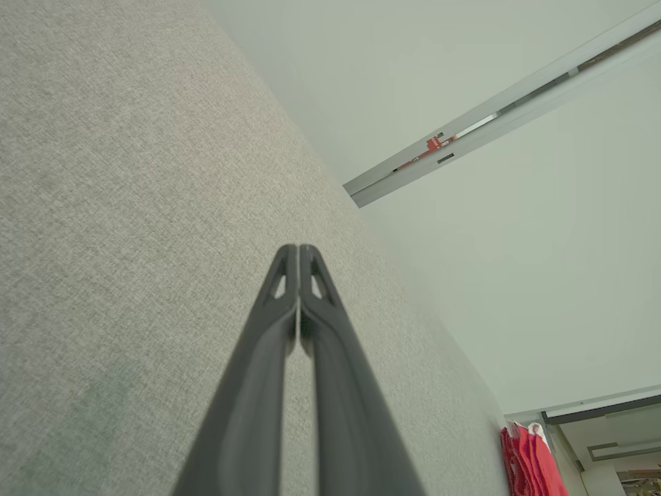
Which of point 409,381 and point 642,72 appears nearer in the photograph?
point 409,381

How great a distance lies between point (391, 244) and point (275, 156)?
2.002 feet

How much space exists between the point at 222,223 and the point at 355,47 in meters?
0.57

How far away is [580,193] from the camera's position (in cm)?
76.3

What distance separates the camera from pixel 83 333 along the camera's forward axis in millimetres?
130

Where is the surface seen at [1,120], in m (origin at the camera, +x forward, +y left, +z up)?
(0.129, 0.149, 0.058)

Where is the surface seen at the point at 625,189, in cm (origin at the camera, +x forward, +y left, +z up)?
(74.5, -60.9, 12.3)

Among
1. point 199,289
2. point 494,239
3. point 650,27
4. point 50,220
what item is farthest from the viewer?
point 494,239

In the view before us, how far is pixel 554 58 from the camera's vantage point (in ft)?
2.01

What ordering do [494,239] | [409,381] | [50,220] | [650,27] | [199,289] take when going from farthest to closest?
[494,239] > [650,27] > [409,381] > [199,289] > [50,220]

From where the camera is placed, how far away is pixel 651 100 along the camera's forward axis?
0.64m

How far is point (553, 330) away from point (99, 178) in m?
1.15

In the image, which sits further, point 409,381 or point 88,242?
point 409,381

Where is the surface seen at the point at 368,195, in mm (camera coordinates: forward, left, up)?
(822, -90, 129)

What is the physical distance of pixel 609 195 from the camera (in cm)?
75.8

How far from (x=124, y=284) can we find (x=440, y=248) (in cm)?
82.4

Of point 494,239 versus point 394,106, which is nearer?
point 394,106

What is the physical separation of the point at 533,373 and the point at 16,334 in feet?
4.29

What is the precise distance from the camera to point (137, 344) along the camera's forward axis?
0.15 m

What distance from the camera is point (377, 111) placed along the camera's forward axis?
0.70m

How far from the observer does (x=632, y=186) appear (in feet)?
2.43

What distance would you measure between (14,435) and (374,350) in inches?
10.56

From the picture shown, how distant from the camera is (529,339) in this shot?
1.04 m
